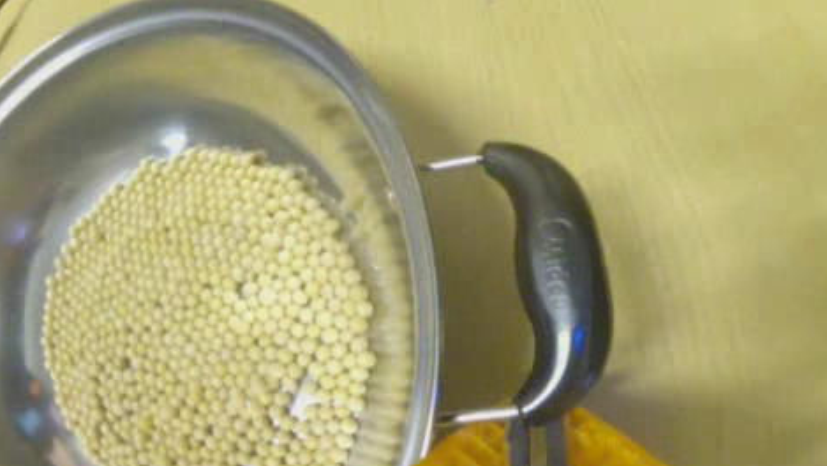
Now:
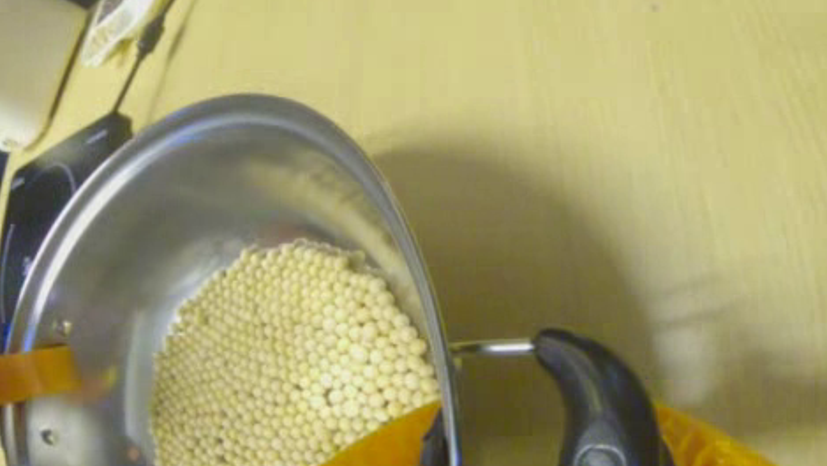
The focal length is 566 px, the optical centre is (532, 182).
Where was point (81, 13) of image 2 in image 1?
out of view
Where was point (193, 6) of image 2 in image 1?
[26, 4]
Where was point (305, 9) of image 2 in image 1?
hidden
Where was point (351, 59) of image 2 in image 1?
hidden
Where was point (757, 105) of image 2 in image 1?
[594, 96]
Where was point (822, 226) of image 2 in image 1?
[670, 214]
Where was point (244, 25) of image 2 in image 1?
[72, 23]
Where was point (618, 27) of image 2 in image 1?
[451, 23]
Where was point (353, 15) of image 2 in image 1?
hidden
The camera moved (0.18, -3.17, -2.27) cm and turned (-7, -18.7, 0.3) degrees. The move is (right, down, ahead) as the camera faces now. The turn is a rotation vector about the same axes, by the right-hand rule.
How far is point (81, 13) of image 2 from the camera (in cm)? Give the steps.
In image 1: out of view, so can't triangulate
Depth by eye ≈ 56.9 cm
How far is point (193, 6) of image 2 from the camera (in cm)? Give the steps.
In image 1: (26, 4)
Lens distortion: too large to triangulate
Depth by eye ≈ 47.1 cm
